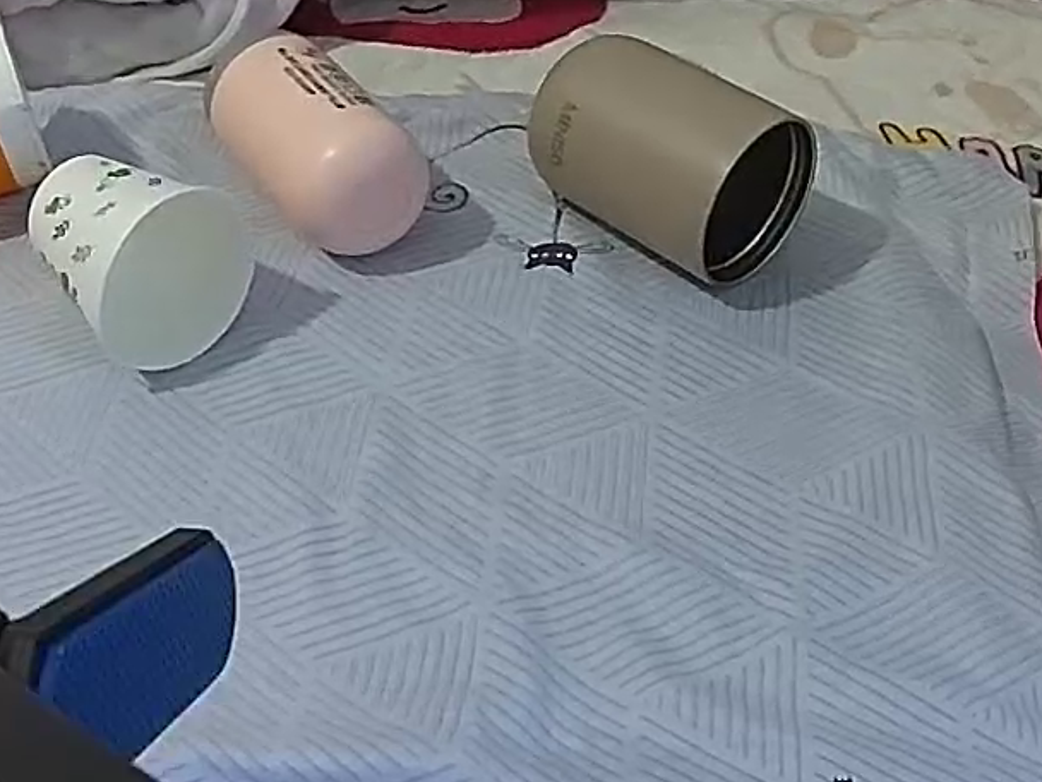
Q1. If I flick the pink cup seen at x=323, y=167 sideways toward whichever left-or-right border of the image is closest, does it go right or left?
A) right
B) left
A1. B) left

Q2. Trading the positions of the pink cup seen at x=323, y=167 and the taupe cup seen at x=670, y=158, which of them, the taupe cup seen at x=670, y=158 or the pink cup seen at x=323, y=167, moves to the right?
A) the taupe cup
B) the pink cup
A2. B) the pink cup

